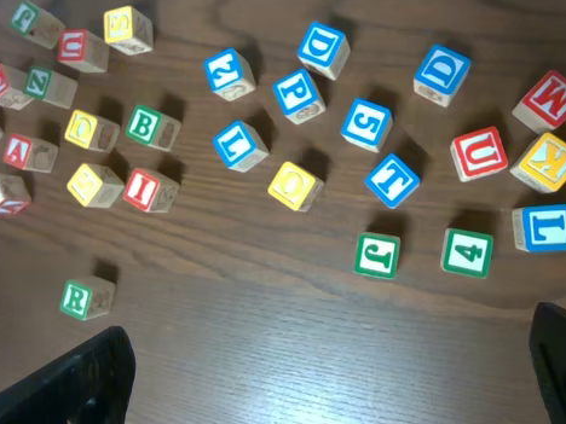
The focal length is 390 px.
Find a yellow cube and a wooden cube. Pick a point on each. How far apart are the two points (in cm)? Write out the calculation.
Yellow cube: at (295, 186), depth ~ 30.7 cm
Wooden cube: at (88, 291), depth ~ 35.1 cm
Difference across the image ~ 21.1 cm
Depth difference = 35.1 - 30.7 = 4.4 cm
Distance = sqrt(difference across the image**2 + depth difference**2) = sqrt(21.1**2 + 4.4**2) = 21.6 cm
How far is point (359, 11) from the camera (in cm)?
33.1
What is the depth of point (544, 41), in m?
0.30
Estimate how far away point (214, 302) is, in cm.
35.2
